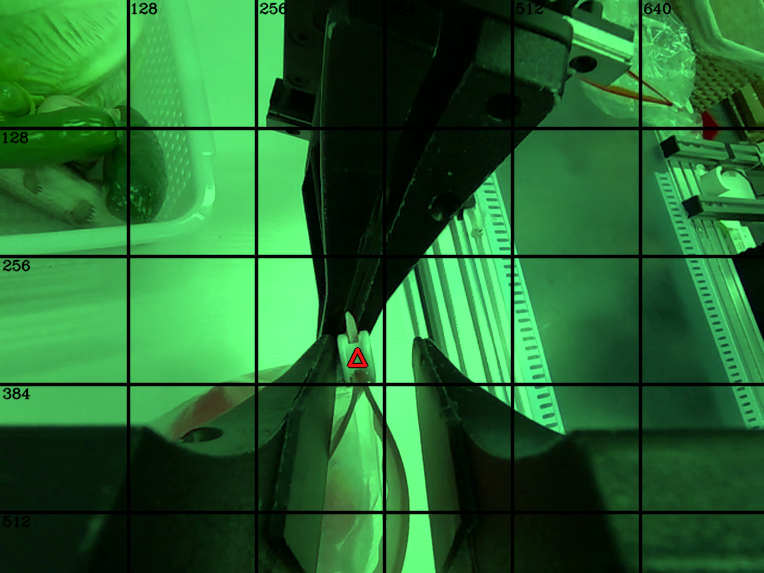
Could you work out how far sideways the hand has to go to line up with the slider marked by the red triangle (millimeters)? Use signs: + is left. +6
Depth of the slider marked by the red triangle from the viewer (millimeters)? 135
